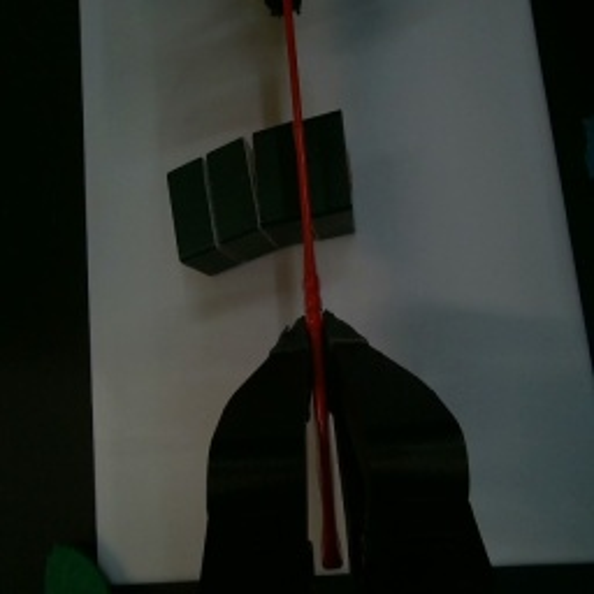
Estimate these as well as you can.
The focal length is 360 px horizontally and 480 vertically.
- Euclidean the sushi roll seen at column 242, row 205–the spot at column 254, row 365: 7.1 centimetres
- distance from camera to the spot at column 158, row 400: 21.7 centimetres
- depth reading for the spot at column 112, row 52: 24.3 centimetres
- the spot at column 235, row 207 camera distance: 17.4 centimetres
